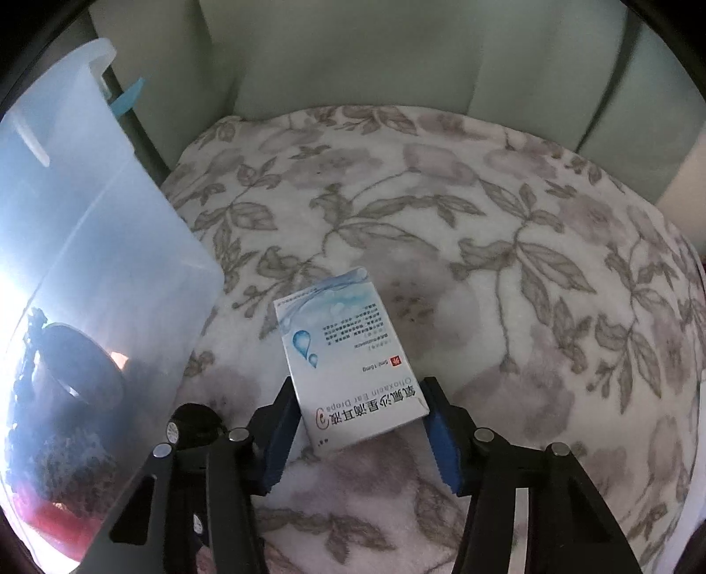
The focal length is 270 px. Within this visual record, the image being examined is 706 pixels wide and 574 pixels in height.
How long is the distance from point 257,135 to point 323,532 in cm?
35.6

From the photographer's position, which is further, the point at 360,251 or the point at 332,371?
the point at 360,251

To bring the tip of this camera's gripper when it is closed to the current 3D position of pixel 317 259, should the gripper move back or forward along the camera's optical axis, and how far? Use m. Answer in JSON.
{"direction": "forward", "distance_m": 0.030}

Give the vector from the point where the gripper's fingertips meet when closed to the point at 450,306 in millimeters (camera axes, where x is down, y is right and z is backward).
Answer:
(-39, 47, -5)

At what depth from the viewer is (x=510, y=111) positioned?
0.517ft

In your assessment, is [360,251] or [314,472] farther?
[360,251]

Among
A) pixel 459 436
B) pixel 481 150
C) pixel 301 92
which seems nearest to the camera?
pixel 459 436

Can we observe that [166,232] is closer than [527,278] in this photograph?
Yes

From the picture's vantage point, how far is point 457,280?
140 millimetres

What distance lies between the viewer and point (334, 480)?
0.355 feet

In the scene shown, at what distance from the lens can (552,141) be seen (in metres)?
0.163

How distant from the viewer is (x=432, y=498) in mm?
98

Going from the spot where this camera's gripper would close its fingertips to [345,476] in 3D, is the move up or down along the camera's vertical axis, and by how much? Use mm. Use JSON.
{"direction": "down", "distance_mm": 40}

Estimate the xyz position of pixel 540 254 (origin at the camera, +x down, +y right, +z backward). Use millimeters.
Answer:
(-35, 113, -138)

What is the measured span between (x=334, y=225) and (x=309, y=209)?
0.087 feet

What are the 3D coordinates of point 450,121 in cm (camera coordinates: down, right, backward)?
(-17.0, 8.3, -18.9)

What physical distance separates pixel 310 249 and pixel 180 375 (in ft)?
0.381

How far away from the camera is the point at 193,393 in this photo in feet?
0.448

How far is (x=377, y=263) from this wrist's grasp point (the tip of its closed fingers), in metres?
0.068

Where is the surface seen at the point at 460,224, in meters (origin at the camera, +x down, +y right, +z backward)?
(-0.054, 0.064, -0.155)

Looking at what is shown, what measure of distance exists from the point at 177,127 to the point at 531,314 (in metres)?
0.424

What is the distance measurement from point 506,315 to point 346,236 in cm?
10.5

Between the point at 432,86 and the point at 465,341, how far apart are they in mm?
220

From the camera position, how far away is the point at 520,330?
123mm

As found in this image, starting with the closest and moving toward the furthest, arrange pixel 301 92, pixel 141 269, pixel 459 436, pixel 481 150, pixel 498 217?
pixel 459 436 → pixel 141 269 → pixel 498 217 → pixel 481 150 → pixel 301 92

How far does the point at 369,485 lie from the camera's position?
0.105 metres

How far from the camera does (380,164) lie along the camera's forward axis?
188 millimetres
